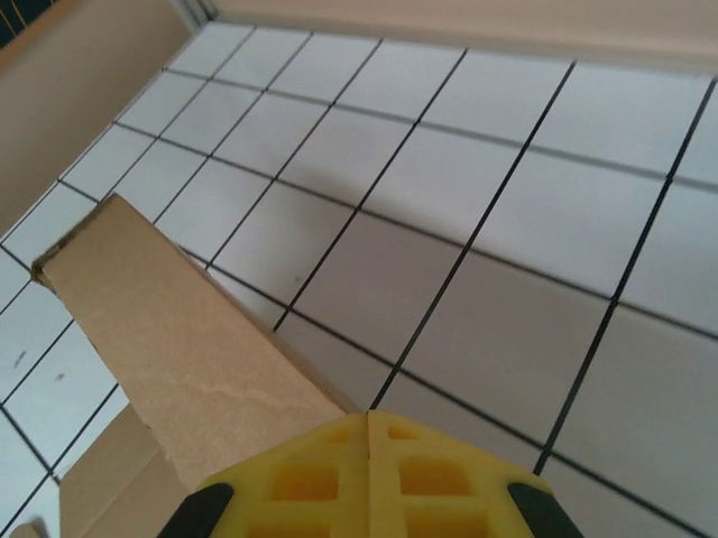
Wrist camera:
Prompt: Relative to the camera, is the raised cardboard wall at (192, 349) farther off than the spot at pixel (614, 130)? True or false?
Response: false

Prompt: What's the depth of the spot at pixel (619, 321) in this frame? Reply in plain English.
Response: The spot at pixel (619, 321) sits about 263 mm away.

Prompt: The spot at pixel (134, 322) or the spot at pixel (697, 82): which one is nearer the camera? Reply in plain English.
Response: That's the spot at pixel (134, 322).

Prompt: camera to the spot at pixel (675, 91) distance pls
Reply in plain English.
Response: It's 326 mm away.

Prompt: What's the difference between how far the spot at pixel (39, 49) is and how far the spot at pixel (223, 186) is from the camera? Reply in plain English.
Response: 100 mm farther.

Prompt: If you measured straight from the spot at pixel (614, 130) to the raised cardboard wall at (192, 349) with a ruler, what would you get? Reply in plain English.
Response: The distance is about 330 mm.

